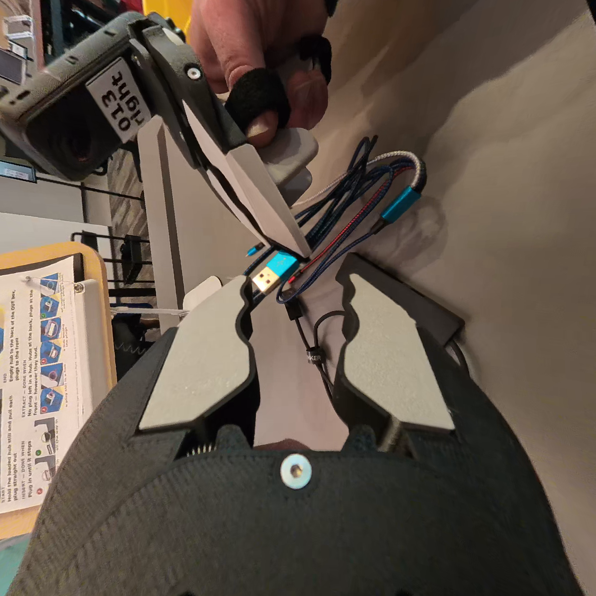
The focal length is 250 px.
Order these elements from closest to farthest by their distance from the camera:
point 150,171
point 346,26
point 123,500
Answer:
point 123,500, point 346,26, point 150,171

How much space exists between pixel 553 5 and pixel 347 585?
26.9 cm

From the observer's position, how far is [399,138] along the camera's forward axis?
203mm

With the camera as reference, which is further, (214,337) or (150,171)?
(150,171)

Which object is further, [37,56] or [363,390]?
[37,56]

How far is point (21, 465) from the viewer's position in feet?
0.944

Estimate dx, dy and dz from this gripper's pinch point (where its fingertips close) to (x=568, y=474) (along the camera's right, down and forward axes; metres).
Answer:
(0.157, 0.113, 0.002)

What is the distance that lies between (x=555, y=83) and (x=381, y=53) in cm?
13.2

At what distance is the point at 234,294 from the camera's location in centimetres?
10.8

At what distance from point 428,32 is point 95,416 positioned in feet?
0.974

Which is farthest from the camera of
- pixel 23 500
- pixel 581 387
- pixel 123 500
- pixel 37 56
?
pixel 37 56

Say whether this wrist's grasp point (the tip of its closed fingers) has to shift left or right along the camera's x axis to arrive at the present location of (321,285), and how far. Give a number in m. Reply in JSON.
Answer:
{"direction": "right", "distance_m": 0.025}

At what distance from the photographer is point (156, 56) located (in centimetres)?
12.6

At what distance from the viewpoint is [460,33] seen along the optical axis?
0.172m

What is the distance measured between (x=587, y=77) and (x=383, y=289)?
0.516 ft

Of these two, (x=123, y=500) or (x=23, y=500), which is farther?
(x=23, y=500)

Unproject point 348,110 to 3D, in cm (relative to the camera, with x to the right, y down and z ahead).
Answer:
(4.8, -17.6, 23.5)

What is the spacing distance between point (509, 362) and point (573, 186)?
107mm

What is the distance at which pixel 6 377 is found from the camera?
0.304 meters

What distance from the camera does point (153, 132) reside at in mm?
612

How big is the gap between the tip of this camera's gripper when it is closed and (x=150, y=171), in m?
0.701

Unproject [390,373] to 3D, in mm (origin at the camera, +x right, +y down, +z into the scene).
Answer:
(27, 22, 73)

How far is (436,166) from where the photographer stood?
185 millimetres

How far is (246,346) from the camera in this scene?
0.082 metres

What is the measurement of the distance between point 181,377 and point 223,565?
44mm

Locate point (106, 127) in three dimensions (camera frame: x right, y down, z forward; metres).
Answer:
(-0.123, -0.109, 0.160)

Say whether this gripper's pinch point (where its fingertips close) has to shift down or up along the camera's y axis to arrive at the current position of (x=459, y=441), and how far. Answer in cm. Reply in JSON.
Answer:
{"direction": "down", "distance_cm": 4.3}
